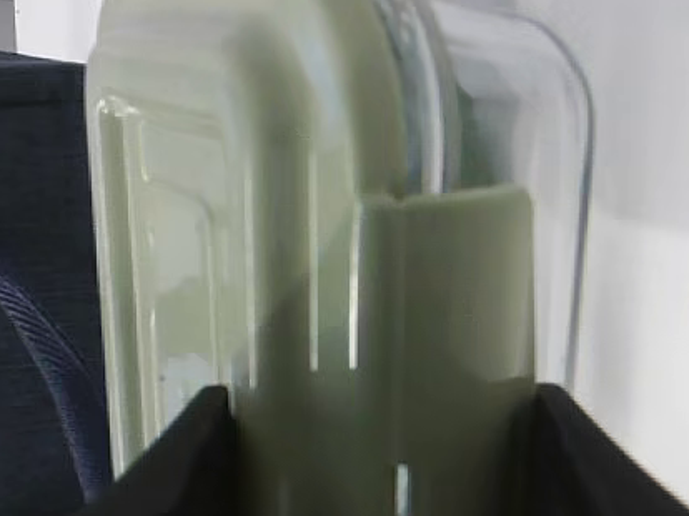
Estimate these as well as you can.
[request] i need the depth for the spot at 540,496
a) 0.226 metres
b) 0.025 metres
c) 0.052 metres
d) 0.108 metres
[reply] d
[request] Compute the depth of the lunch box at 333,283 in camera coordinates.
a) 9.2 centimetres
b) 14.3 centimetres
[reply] a
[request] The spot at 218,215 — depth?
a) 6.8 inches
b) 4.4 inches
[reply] b
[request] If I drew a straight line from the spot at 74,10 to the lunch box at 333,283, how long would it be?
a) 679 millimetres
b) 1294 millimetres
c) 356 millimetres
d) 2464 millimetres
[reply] a
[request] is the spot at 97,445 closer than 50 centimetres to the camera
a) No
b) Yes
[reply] b
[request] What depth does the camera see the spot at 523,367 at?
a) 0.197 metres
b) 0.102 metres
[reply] b
